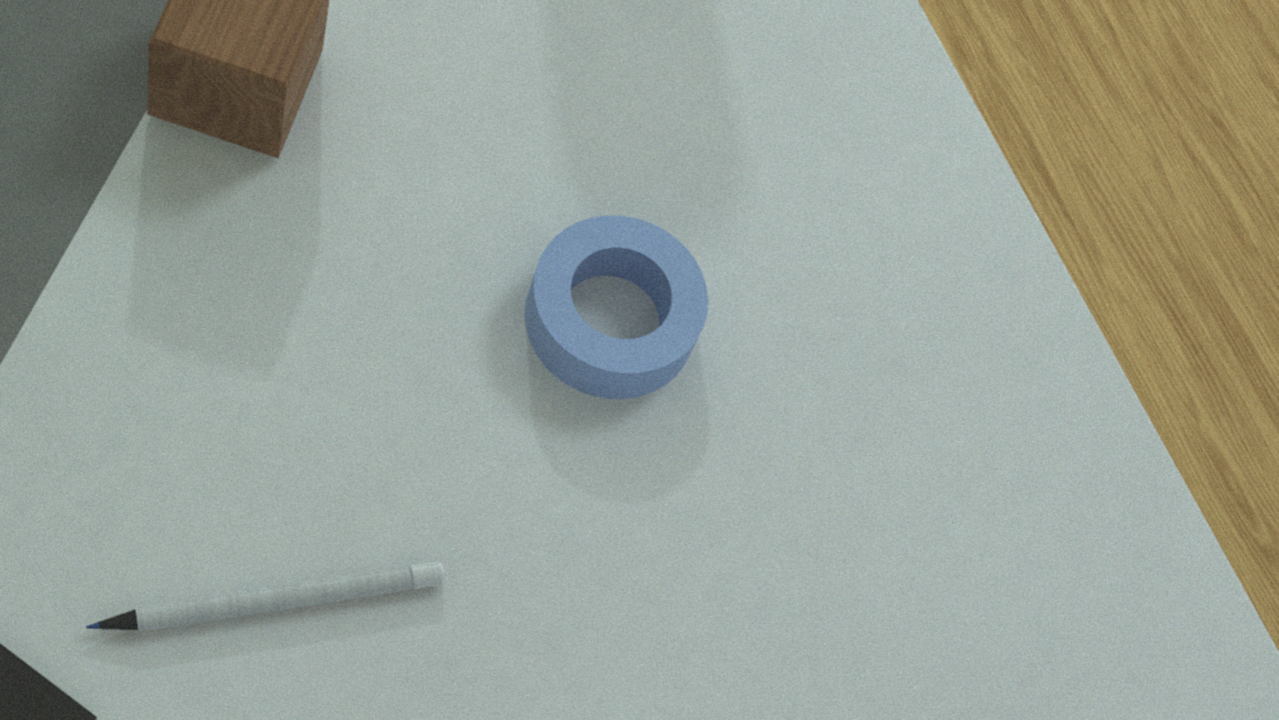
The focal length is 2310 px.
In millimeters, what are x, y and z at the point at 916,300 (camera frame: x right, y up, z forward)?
(91, 20, 758)

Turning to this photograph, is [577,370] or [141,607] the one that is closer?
[141,607]

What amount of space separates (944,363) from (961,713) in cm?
11.8

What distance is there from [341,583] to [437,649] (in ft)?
0.112

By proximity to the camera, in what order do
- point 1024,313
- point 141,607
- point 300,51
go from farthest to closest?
point 1024,313 → point 300,51 → point 141,607

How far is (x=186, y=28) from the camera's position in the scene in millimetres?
697

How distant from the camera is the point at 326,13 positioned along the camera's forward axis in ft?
2.397

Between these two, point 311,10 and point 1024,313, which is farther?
point 1024,313

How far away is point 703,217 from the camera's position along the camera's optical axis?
0.756m

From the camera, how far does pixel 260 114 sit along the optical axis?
71.2 cm

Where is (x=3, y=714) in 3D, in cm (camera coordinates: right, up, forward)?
(-17.5, -9.8, 63.7)

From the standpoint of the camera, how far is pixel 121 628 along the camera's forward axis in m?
0.653

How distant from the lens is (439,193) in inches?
29.14

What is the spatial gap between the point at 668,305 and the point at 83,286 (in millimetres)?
179

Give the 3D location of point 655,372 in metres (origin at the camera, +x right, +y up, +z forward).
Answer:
(0.005, -0.004, 0.709)

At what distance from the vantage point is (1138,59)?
1748 millimetres

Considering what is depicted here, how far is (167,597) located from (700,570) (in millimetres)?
159

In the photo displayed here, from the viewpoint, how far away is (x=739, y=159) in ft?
2.521

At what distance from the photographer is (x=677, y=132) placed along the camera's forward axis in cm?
76.8

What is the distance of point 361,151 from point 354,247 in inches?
1.39

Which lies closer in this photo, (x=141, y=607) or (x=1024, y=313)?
(x=141, y=607)

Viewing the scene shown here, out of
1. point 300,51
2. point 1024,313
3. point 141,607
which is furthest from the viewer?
point 1024,313

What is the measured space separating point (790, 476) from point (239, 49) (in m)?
0.214
